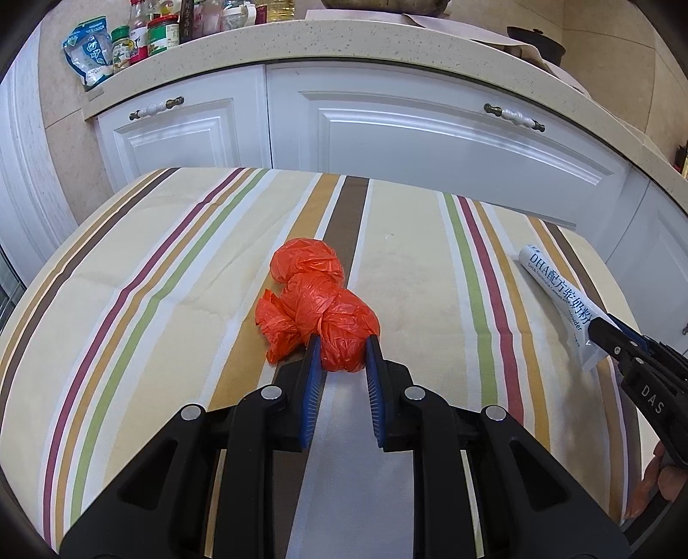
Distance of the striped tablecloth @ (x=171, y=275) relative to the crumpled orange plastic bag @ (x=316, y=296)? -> roughly 15.3 cm
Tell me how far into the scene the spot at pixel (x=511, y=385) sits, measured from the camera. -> roughly 13.9 cm
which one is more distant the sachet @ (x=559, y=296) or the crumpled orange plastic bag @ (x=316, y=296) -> the sachet
